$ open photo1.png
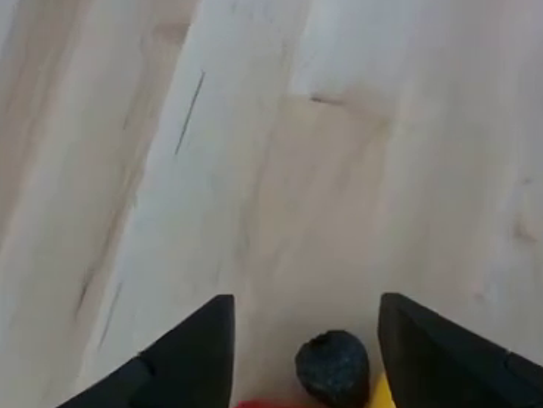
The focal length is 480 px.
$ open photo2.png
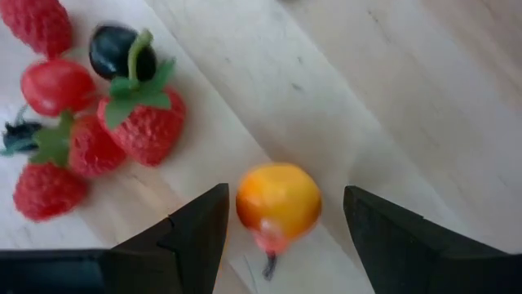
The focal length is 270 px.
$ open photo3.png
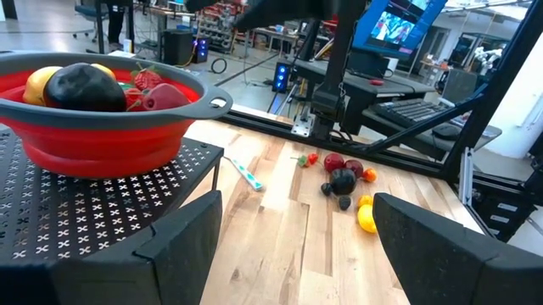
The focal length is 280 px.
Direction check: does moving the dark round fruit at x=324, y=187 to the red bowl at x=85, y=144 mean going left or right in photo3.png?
left
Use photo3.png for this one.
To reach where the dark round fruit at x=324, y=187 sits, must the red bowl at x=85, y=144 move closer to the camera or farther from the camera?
farther
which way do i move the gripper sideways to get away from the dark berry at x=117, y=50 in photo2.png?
right
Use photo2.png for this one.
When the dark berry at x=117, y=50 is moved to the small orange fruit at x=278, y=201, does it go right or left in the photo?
right
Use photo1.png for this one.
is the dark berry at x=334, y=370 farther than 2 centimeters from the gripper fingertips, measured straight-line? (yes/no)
Yes
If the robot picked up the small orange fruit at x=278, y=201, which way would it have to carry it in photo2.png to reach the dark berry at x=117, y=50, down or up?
up
